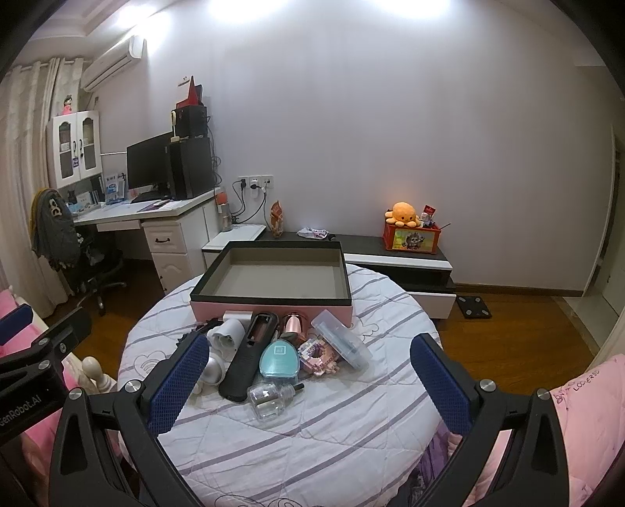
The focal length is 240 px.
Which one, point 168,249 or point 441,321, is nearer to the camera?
point 168,249

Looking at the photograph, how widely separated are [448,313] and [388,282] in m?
1.054

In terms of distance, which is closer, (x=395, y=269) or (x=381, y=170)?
(x=395, y=269)

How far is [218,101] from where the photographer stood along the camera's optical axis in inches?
49.46

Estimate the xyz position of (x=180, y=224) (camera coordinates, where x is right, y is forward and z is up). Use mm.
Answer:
(-680, 1143, 230)

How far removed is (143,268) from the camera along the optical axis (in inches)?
78.72

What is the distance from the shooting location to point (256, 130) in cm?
133.9

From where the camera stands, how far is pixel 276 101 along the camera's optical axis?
123.2 centimetres

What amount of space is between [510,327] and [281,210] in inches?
71.95

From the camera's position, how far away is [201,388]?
281 mm

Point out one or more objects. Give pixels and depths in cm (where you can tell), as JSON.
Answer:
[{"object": "orange plush", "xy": [404, 212], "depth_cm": 126.5}, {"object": "long black case", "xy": [250, 357], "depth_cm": 31.4}, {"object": "clear plastic box", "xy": [341, 344]}, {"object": "clear glass bottle", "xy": [270, 399]}, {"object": "teal oval case", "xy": [279, 360], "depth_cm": 30.7}, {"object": "round table", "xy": [312, 429], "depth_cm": 23.8}]

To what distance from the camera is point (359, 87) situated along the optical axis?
1.122m

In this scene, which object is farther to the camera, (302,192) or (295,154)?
(302,192)

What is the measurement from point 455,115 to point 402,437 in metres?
1.666

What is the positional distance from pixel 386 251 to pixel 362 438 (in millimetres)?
1248

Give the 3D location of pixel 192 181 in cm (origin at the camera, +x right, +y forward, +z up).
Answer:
(-69.3, 126.4, 51.3)

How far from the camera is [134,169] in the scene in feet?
4.539

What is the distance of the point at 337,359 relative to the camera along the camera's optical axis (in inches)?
13.23
